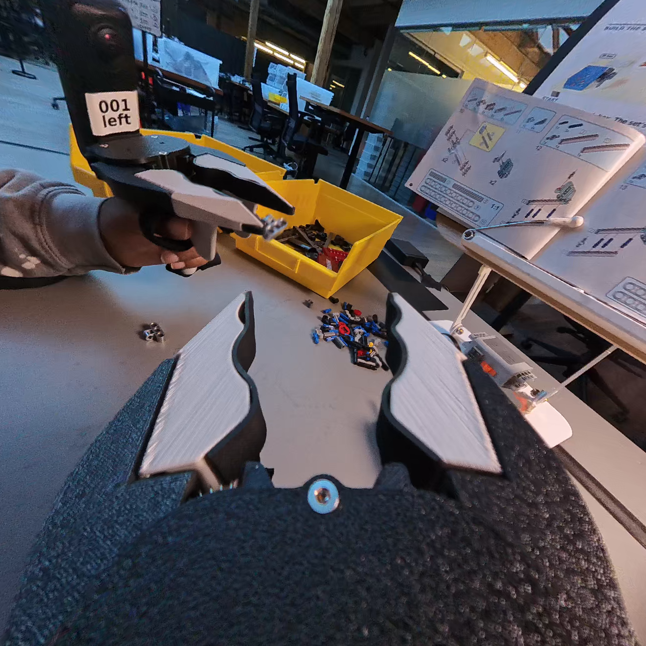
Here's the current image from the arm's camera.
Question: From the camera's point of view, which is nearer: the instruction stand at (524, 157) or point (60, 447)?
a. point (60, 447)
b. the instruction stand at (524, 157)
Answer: a. point (60, 447)

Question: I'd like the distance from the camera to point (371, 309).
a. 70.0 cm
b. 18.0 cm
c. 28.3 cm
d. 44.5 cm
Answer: d. 44.5 cm

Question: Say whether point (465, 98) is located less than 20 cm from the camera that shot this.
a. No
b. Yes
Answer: a. No

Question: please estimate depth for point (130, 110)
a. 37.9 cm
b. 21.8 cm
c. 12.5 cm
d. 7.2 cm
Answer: b. 21.8 cm

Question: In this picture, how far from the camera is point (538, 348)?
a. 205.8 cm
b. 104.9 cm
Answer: a. 205.8 cm

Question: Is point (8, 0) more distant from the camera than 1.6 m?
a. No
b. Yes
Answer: b. Yes

